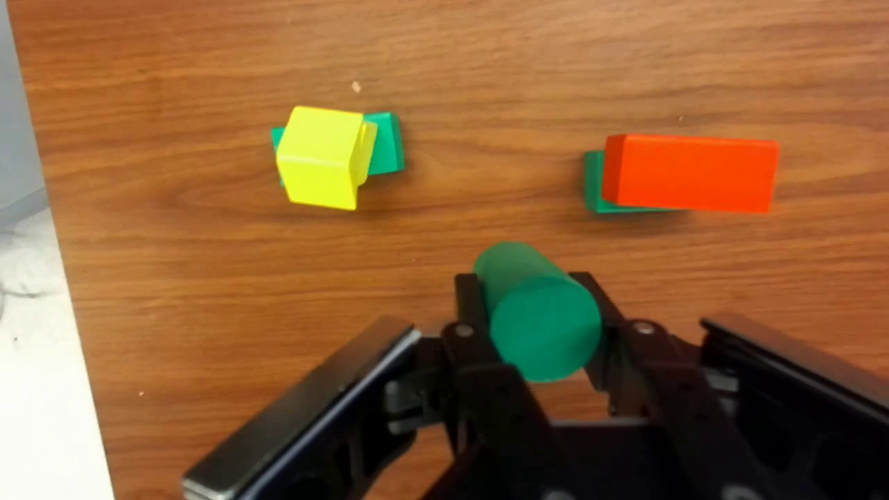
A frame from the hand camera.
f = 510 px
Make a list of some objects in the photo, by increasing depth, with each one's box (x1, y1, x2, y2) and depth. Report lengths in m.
1. yellow block: [276, 106, 377, 210]; 0.204 m
2. red block: [602, 134, 779, 212]; 0.211 m
3. green block: [364, 112, 405, 176]; 0.250 m
4. green block: [584, 151, 670, 214]; 0.255 m

